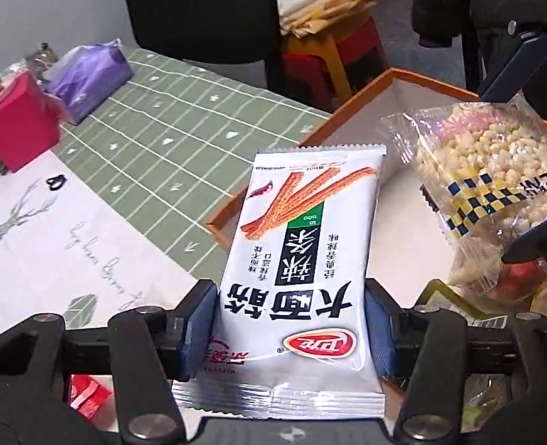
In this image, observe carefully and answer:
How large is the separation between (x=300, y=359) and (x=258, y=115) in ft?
1.649

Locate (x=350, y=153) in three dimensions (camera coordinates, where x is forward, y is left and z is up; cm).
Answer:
(19.4, -3.3, 2.9)

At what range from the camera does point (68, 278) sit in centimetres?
52.7

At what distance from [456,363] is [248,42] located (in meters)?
0.758

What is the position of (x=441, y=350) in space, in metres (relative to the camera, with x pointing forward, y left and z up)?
(0.085, -0.032, -0.025)

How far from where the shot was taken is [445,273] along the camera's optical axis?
0.369 m

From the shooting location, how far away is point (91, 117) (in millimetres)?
782

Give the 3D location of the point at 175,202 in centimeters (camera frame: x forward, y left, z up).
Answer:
(54.7, 11.6, 2.3)

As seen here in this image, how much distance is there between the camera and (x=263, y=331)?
14.0 centimetres

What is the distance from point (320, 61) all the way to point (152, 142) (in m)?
0.599

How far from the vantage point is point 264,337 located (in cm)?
13.8

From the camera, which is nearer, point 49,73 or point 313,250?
point 313,250

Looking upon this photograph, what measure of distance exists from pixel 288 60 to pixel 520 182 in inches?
40.57

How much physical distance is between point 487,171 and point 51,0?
41.86 inches

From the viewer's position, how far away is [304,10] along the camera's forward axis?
1.020 m

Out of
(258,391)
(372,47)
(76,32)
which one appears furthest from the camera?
(372,47)

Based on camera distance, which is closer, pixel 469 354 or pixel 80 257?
pixel 469 354

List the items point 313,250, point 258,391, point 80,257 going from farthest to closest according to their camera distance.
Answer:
point 80,257 > point 313,250 > point 258,391

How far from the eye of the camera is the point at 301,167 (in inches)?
7.65

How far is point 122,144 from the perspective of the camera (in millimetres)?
680

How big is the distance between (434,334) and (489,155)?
5.02 inches

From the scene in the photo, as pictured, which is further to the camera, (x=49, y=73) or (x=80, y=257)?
(x=49, y=73)

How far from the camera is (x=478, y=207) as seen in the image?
0.179 metres
